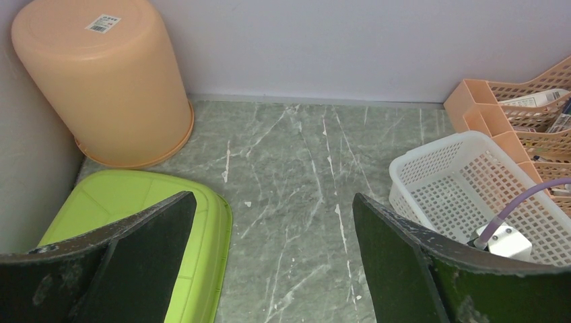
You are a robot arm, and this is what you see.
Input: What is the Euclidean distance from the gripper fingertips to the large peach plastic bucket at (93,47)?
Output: 402 millimetres
